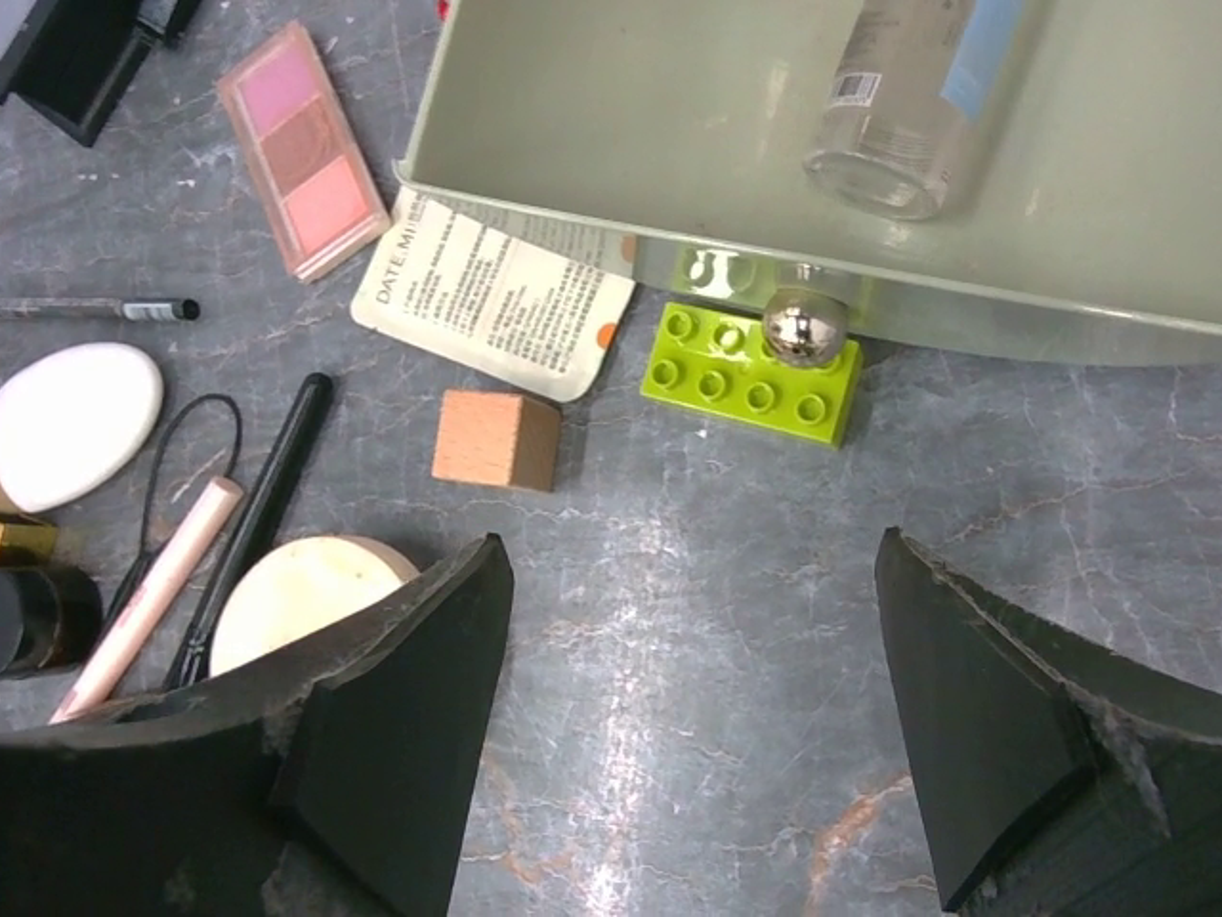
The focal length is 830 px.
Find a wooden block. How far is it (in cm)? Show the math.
Pixel: (499, 428)
Endpoints: (438, 432), (556, 445)
Apparent size = √((556 - 438)² + (445 - 432)²) = 119 px
True size ≈ 3.9 cm
Depth = focal length × true size / apparent size = 830 × 3.9 / 119 = 27.2 cm
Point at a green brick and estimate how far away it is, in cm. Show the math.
Pixel: (718, 373)
Endpoints: (655, 344), (852, 396)
Apparent size = √((852 - 655)² + (396 - 344)²) = 204 px
True size ≈ 6.5 cm
Depth = focal length × true size / apparent size = 830 × 6.5 / 204 = 26.4 cm
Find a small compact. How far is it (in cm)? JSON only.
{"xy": [54, 52], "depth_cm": 35.4}
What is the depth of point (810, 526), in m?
0.26
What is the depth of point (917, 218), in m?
0.25
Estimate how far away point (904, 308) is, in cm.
20.0
